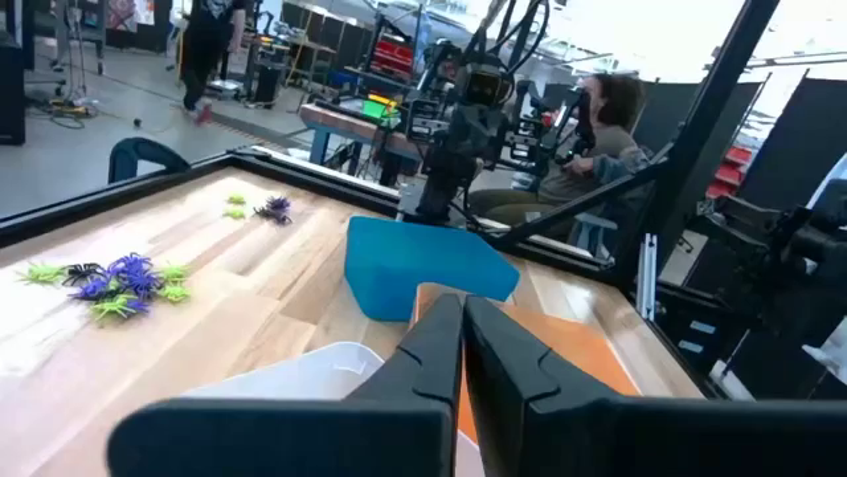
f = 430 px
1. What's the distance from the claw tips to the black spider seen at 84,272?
approx. 40.6 centimetres
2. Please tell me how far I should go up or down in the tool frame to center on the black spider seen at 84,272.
down 9.6 centimetres
